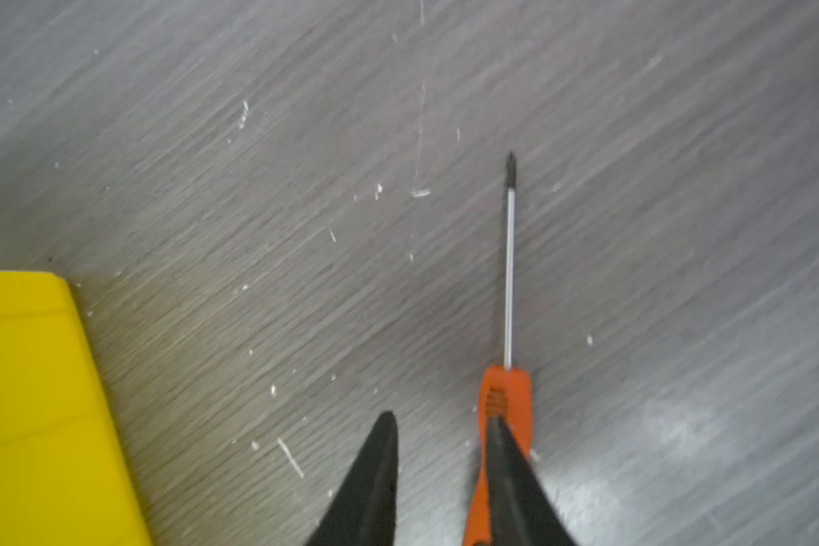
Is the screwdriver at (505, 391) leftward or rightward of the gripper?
Right
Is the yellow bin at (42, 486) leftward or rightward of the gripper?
Left
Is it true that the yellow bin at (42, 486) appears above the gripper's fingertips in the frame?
No
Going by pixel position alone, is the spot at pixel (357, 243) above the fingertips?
Yes
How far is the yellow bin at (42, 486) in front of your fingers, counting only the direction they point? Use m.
~0.008 m
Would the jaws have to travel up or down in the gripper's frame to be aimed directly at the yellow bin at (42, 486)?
Down
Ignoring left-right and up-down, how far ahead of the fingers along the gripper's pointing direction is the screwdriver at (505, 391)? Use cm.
~2.2 cm
